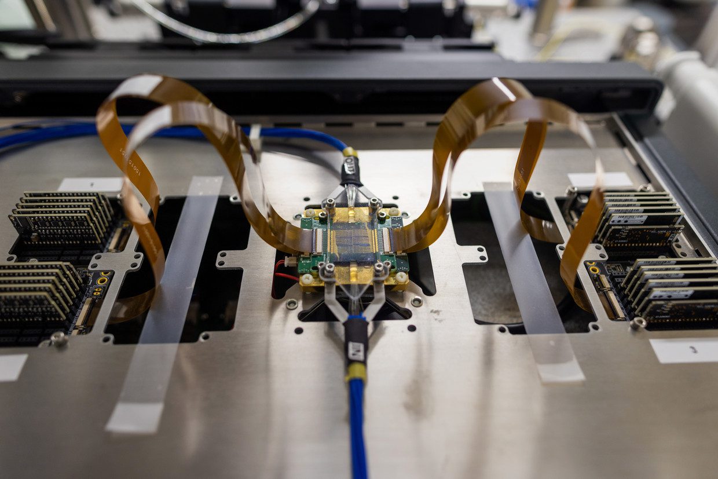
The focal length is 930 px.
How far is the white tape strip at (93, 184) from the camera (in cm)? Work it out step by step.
Endpoints: (59, 184), (121, 184)
Real span ~ 4.1 cm
Span in pixels = 121 - 59 = 62 px
Depth = focal length * real span / span in pixels = 930 * 4.1 / 62 = 61.5 cm
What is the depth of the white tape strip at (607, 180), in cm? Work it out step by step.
Endpoints: (569, 181), (631, 180)
Real span ~ 4.1 cm
Span in pixels = sqrt((631 - 569)**2 + (181 - 180)**2) = 62 px
Depth = focal length * real span / span in pixels = 930 * 4.1 / 62 = 61.5 cm
